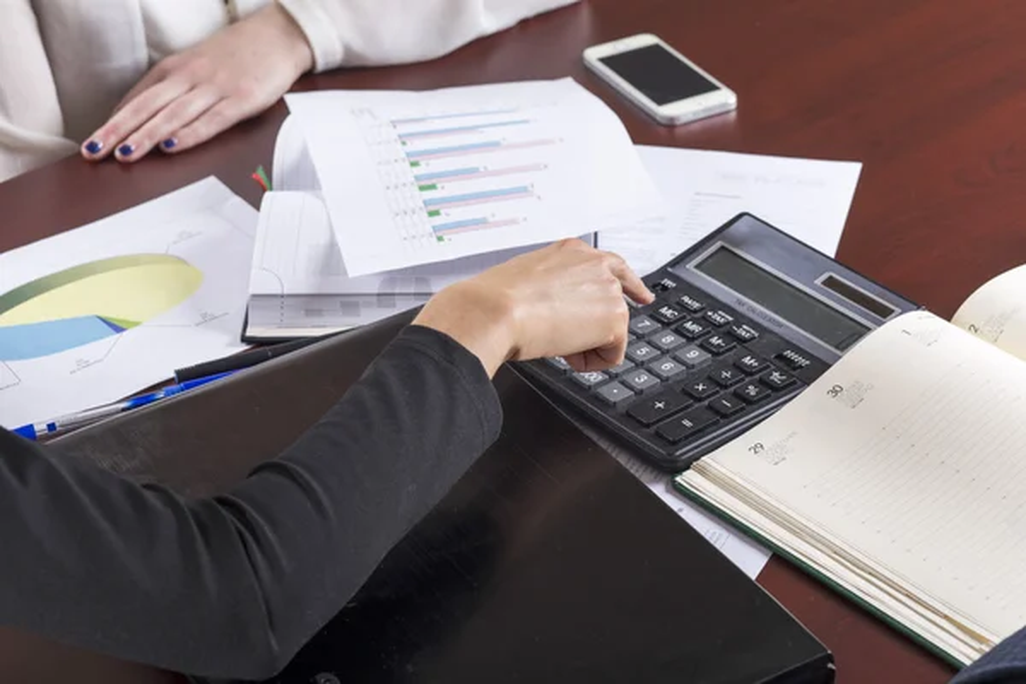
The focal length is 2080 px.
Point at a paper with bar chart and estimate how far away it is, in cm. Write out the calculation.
Position in the image: (469, 171)
Edge pixels: (318, 171), (643, 168)
Span in pixels = sqrt((643 - 318)^2 + (171 - 168)^2) = 325 px
True span ≈ 20.1 cm
Depth = focal length * true span / span in pixels = 2080 * 20.1 / 325 = 128.6 cm
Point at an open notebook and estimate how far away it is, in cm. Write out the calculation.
Position in the image: (318, 265)
Edge pixels: (257, 235), (592, 241)
Span in pixels = sqrt((592 - 257)^2 + (241 - 235)^2) = 335 px
True span ≈ 19.9 cm
Depth = focal length * true span / span in pixels = 2080 * 19.9 / 335 = 123.6 cm
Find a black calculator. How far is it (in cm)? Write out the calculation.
Position in the image: (724, 341)
Edge pixels: (587, 412), (854, 272)
Span in pixels = sqrt((854 - 587)^2 + (412 - 272)^2) = 301 px
True span ≈ 16.6 cm
Depth = focal length * true span / span in pixels = 2080 * 16.6 / 301 = 114.7 cm
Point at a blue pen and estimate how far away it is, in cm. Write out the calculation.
Position in the image: (110, 409)
Edge pixels: (16, 433), (235, 371)
Span in pixels = sqrt((235 - 16)^2 + (433 - 371)^2) = 228 px
True span ≈ 12.3 cm
Depth = focal length * true span / span in pixels = 2080 * 12.3 / 228 = 112.2 cm
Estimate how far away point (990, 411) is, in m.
1.079
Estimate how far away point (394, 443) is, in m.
0.994
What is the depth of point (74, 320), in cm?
122.3
